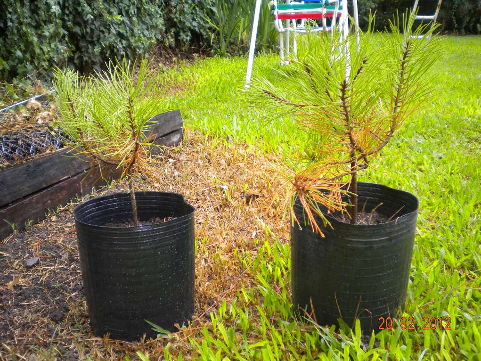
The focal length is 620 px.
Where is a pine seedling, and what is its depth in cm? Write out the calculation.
Pixel: (347, 107)
Endpoints: (283, 205), (407, 15)
Size in pixels = √((407 − 283)² + (205 − 15)²) = 227 px
True size ≈ 37.9 cm
Distance from the camera = focal length × true size / size in pixels = 620 × 37.9 / 227 = 103.5 cm
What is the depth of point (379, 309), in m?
1.097
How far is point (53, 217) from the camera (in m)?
1.507
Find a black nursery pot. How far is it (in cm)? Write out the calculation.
Pixel: (137, 264)
Endpoints: (135, 193), (138, 337)
Size in pixels = √((138 − 135)² + (337 − 193)²) = 144 px
True size ≈ 26.4 cm
Distance from the camera = focal length × true size / size in pixels = 620 × 26.4 / 144 = 113.7 cm
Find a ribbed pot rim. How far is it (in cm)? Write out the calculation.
Pixel: (345, 224)
Endpoints: (297, 216), (418, 204)
Size in pixels = √((418 − 297)² + (216 − 204)²) = 122 px
True size ≈ 22.0 cm
Distance from the camera = focal length × true size / size in pixels = 620 × 22.0 / 122 = 111.8 cm
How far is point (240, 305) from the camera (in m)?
1.241
